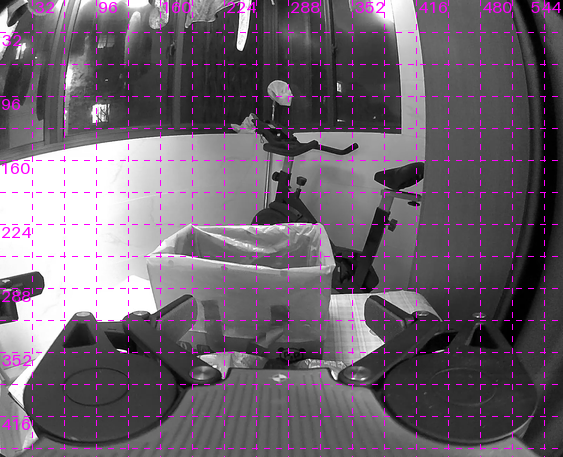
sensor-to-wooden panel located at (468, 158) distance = 0.563 m
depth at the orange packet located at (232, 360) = 0.377 m
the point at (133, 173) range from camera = 1.214 m
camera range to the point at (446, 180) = 0.629 m
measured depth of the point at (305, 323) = 0.431 m
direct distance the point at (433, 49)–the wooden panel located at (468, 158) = 0.353 m
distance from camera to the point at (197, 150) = 1.478 m
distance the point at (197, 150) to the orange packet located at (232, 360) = 1.371 m
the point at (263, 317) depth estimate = 0.431 m
